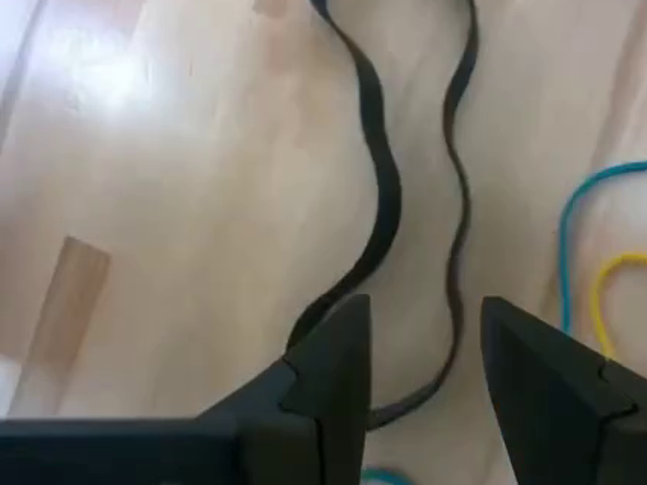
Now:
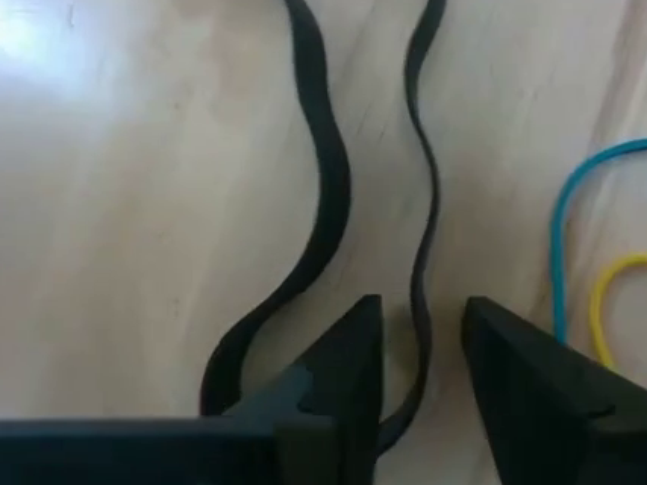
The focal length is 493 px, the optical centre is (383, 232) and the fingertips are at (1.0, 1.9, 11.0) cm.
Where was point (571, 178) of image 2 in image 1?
[575, 193]
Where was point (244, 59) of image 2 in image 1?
[320, 105]
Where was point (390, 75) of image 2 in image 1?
[432, 117]
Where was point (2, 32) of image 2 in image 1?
[141, 83]
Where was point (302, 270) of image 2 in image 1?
[360, 267]
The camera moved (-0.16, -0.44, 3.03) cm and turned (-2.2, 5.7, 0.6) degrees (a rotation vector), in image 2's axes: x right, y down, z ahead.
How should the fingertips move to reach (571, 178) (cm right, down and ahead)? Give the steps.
In image 1: (575, 193)
Lens distortion: small
Without the rotation = (575, 193) rotated by (2.2, -5.7, -0.6) degrees = (521, 174)
Parallax in x = 521 − 571 = -50 px
Pixels from centre = 521 − 383 = 138 px
Depth = (focal length × move right − pixels from centre × move ahead) ÷ parallax = (493 × (-0.16) − 138 × 3.03) ÷ (-50) = (-78.88 − 418.14) ÷ (-50) = -497.02 ÷ (-50) = 9.9 cm
Right of the camera = (x − centre x) × depth ÷ focal length = (571 − 383) × 9.9 ÷ 493 = 3.8 cm
Down from the camera = (y − centre y) × depth ÷ focal length = (178 − 232) × 9.9 ÷ 493 = -1.1 cm
Offset = (right, down, depth) − fingertips = (3.8, -1.1, 9.9) − (1.0, 1.9, 11.0) = (2.8, -3.0, -1.1) cm
Between the fingers? no
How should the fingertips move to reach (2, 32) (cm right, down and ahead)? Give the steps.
In image 1: (141, 83)
Lens distortion: small
Without the rotation = (141, 83) rotated by (2.2, -5.7, -0.6) degrees = (71, 56)
Parallax in x = 71 − 2 = 69 px
Pixels from centre = 71 − 383 = -312 px
Depth = (focal length × move right − pixels from centre × move ahead) ÷ parallax = (493 × (-0.16) − (-312) × 3.03) ÷ 69 = (-78.88 − (-945.36)) ÷ 69 = 866.48 ÷ 69 = 12.6 cm
Right of the camera ≈ -9.9 cm
Down from the camera ≈ -5.2 cm
Offset = (right, down, depth) − fingertips = (-9.9, -5.2, 12.6) − (1.0, 1.9, 11.0) = (-10.9, -7.1, 1.6) cm
Between the fingers? no
